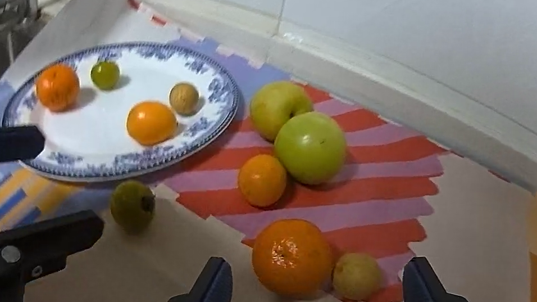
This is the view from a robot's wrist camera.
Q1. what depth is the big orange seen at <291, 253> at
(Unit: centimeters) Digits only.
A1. 16.4

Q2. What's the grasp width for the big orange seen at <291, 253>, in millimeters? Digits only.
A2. 41

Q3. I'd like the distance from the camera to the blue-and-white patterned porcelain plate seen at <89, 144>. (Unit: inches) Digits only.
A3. 8.7

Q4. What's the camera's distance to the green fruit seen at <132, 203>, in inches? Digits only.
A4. 6.8

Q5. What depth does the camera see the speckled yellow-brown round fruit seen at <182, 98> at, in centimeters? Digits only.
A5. 26.1

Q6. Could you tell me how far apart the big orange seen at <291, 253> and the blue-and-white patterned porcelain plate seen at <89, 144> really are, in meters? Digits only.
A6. 0.180

